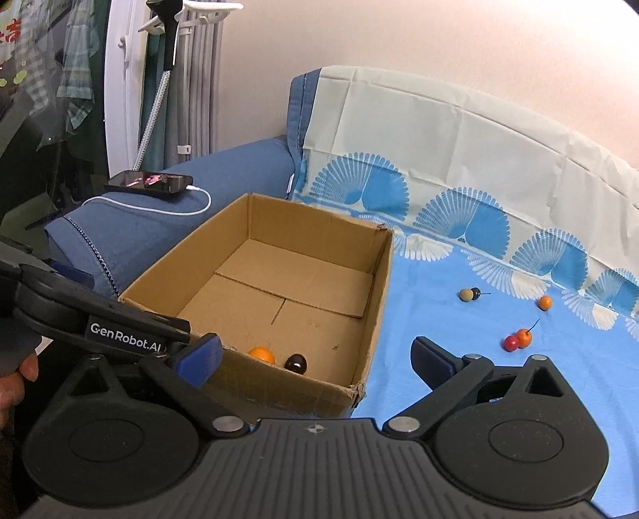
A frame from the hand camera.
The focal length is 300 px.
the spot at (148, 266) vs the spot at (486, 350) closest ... The spot at (148, 266).
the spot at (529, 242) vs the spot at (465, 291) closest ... The spot at (465, 291).
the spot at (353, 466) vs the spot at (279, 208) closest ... The spot at (353, 466).
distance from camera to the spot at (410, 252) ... 69.3 centimetres.
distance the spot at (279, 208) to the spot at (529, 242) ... 66.3 centimetres.
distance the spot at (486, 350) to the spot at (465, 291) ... 14.5 centimetres.
